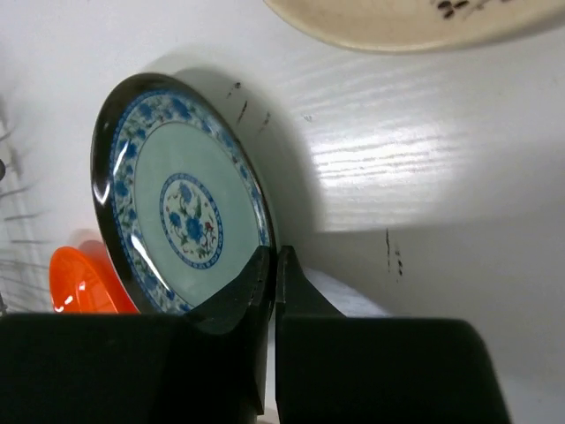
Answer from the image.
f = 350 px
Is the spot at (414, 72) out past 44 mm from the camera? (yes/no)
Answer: yes
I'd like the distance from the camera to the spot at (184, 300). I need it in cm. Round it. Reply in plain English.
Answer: In this image, the depth of the spot at (184, 300) is roughly 21 cm.
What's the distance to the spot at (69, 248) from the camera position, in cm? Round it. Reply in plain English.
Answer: From the viewpoint of this photo, the spot at (69, 248) is 27 cm away.
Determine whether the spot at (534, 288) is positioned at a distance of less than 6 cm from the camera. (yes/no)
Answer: no
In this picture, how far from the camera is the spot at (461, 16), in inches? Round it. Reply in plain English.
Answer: The estimated depth of the spot at (461, 16) from the camera is 4 in.
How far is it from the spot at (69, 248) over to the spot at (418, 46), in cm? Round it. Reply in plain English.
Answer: The distance from the spot at (69, 248) to the spot at (418, 46) is 29 cm.
